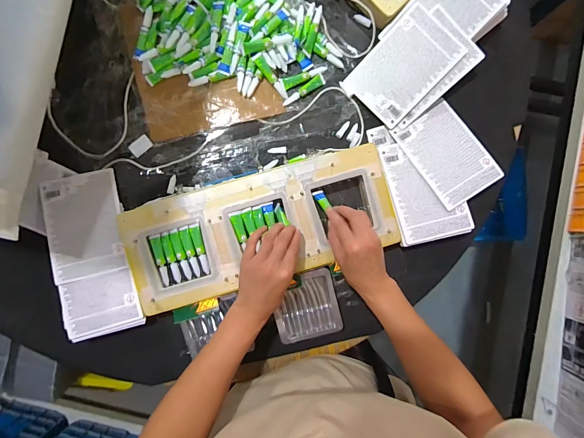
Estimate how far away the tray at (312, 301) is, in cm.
51.9
